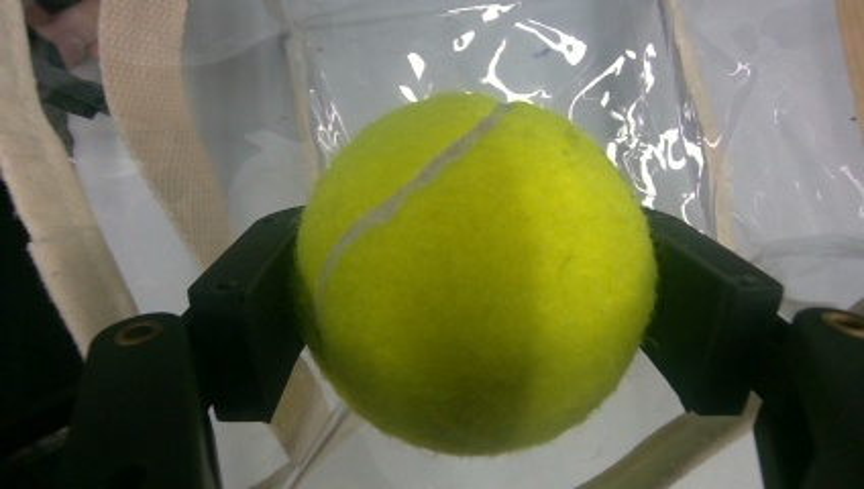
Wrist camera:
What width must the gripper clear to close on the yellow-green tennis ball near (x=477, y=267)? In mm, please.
Around 64 millimetres, I'd say.

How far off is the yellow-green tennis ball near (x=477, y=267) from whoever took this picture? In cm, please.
Looks like 6.8 centimetres.

